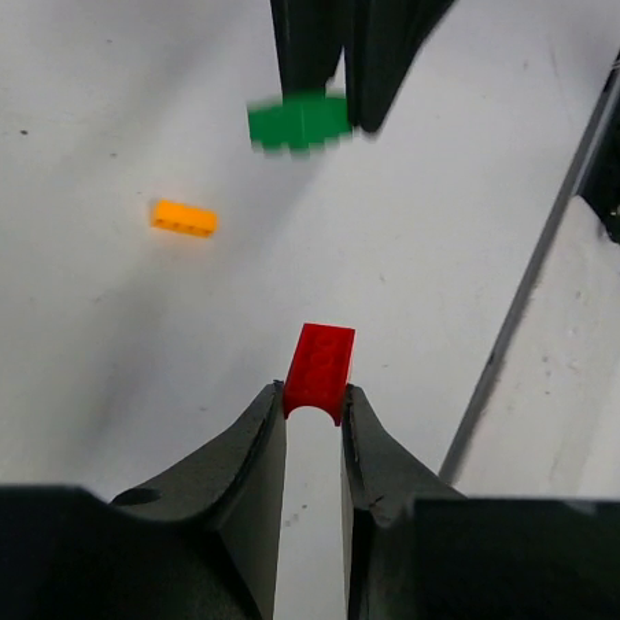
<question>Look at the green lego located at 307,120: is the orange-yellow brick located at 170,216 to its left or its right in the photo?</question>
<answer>left</answer>
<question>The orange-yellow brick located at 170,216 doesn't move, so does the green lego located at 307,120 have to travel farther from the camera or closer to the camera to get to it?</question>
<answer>farther</answer>
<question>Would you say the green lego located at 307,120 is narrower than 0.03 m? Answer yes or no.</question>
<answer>yes</answer>
